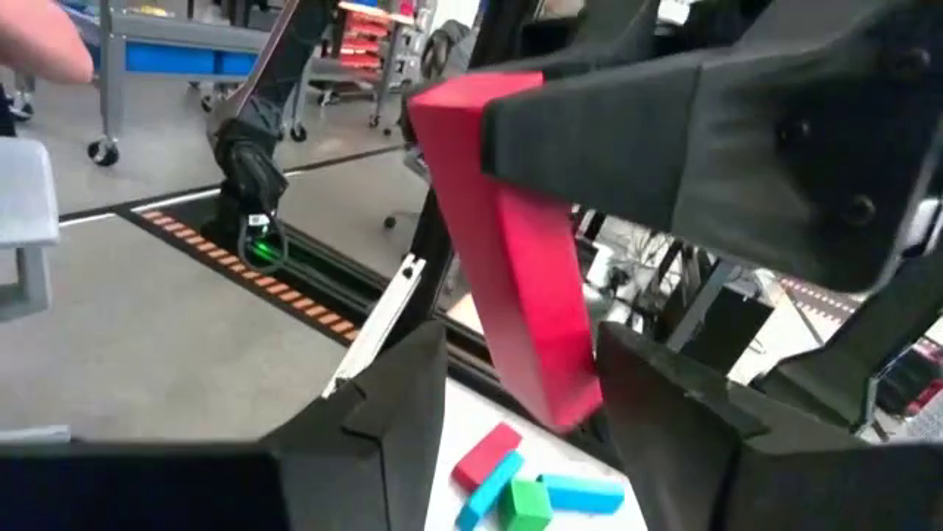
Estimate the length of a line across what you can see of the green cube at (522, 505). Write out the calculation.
Real size ~ 3.8 cm
Endpoints: (500, 505), (550, 505)
Apparent size = 550 - 500 = 50 px
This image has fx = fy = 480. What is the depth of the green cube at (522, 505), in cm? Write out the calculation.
Distance = focal length * real size / apparent size = 480 * 3.8 / 50 = 36.5 cm
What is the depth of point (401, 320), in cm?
49.5
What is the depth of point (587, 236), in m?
3.01
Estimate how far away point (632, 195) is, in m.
0.08
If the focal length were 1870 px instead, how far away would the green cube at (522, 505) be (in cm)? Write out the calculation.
Distance = focal length * real size / apparent size = 1870 * 3.8 / 50 = 142.1 cm
